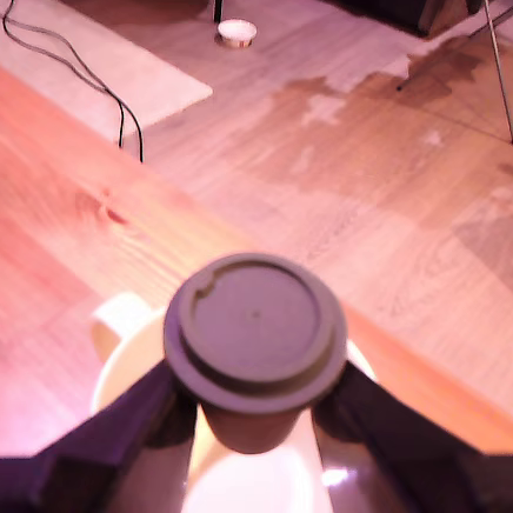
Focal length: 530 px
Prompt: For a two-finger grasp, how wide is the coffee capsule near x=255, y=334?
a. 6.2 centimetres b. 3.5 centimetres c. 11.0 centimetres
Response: b. 3.5 centimetres

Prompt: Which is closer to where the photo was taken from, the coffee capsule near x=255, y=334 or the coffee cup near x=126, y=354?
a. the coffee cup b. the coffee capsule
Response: b. the coffee capsule

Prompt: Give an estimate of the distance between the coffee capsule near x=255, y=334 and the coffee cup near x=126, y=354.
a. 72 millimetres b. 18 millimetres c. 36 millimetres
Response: a. 72 millimetres

